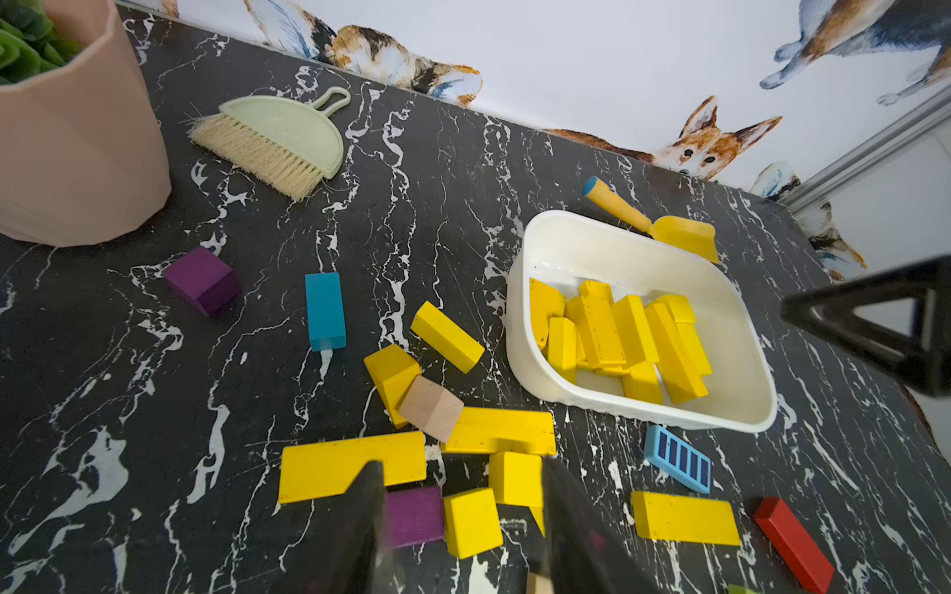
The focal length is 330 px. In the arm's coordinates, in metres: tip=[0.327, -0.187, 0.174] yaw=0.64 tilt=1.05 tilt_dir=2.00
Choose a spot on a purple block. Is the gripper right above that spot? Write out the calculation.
Purple block: pixel (414, 516)
Going straight down, the gripper lands at: (386, 492)
Gap right in the image ≈ 0.017 m
Gap up in the image ≈ -0.013 m
Image right, in the arm's axes = (cos(yaw), sin(yaw)) = (cos(0.64), sin(0.64)) = (0.802, 0.597)
Image up, in the arm's axes = (-sin(yaw), cos(yaw)) = (-0.597, 0.802)
Move = gap right · image right + gap up · image up = 0.017 · (0.802, 0.597) + (-0.013) · (-0.597, 0.802) = (0.021, 0.000) m
Target = tip + move = (0.327, -0.187) + (0.021, 0.000) = (0.348, -0.187) m
Length of the move = √(0.021² + 0.000²) = 0.021 m
Lined up (within 0.02 m)? 0.021 ≥ 0.02, so no
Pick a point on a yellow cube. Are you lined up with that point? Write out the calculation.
Yellow cube: pixel (470, 522)
Going straight down, the gripper lands at: (386, 492)
Gap right in the image ≈ 0.049 m
Gap up in the image ≈ -0.016 m
Image right, in the arm's axes = (cos(yaw), sin(yaw)) = (cos(0.64), sin(0.64)) = (0.802, 0.597)
Image up, in the arm's axes = (-sin(yaw), cos(yaw)) = (-0.597, 0.802)
Move = gap right · image right + gap up · image up = 0.049 · (0.802, 0.597) + (-0.016) · (-0.597, 0.802) = (0.049, 0.016) m
Target = tip + move = (0.327, -0.187) + (0.049, 0.016) = (0.376, -0.171) m
Length of the move = √(0.049² + 0.016²) = 0.052 m
Lined up (within 0.02 m)? 0.052 ≥ 0.02, so no
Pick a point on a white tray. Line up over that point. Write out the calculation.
White tray: pixel (566, 247)
Going straight down, the gripper lands at: (386, 492)
Gap right in the image ≈ 0.151 m
Gap up in the image ≈ 0.201 m
Image right, in the arm's axes = (cos(yaw), sin(yaw)) = (cos(0.64), sin(0.64)) = (0.802, 0.597)
Image up, in the arm's axes = (-sin(yaw), cos(yaw)) = (-0.597, 0.802)
Move = gap right · image right + gap up · image up = 0.151 · (0.802, 0.597) + 0.201 · (-0.597, 0.802) = (0.001, 0.251) m
Target = tip + move = (0.327, -0.187) + (0.001, 0.251) = (0.328, 0.064) m
Length of the move = √(0.001² + 0.251²) = 0.251 m
Lined up to begin with (within 0.02 m)? 0.251 ≥ 0.02, so no
